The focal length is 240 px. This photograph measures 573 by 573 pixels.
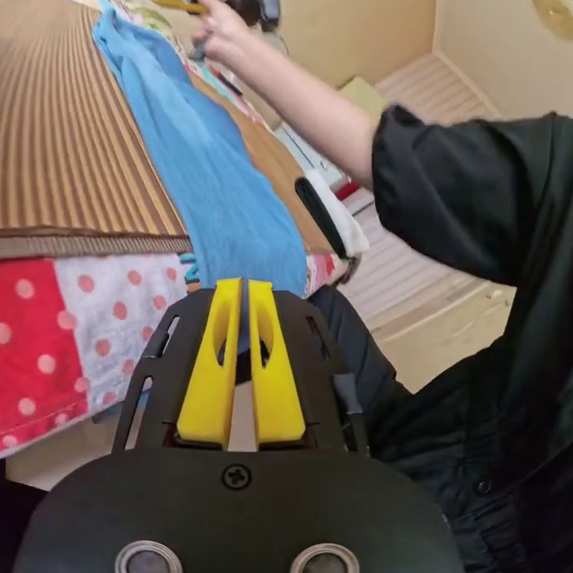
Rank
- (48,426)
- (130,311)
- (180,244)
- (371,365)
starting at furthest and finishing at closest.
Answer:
(371,365)
(180,244)
(130,311)
(48,426)

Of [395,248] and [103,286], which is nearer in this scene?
[103,286]

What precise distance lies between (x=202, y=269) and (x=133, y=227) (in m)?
0.067

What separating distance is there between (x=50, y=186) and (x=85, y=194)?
25 mm

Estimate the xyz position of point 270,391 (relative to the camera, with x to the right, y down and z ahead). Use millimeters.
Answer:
(-4, 33, 73)

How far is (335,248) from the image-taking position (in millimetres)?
964

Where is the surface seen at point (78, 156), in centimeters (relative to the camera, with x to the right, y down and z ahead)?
(-15.0, -10.0, 12.3)

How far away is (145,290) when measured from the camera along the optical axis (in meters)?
0.142

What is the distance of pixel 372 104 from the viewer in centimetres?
210.4

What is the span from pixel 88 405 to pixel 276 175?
0.796 metres

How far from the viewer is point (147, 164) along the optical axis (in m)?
0.192

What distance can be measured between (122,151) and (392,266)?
9.512 feet

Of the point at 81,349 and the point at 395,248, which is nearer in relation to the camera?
the point at 81,349

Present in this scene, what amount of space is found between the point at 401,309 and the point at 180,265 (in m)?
2.866

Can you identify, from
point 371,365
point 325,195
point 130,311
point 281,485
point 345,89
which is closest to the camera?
point 281,485

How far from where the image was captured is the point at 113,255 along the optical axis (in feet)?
0.405

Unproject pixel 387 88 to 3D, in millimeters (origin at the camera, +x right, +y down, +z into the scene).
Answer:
(1313, -2348, 2285)

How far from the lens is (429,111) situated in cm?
220.6

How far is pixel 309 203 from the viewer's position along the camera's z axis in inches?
37.16

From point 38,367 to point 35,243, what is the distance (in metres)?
0.062

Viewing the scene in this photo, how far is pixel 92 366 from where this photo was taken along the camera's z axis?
0.329 feet

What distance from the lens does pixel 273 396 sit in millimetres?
72

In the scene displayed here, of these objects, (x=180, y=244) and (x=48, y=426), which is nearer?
(x=48, y=426)
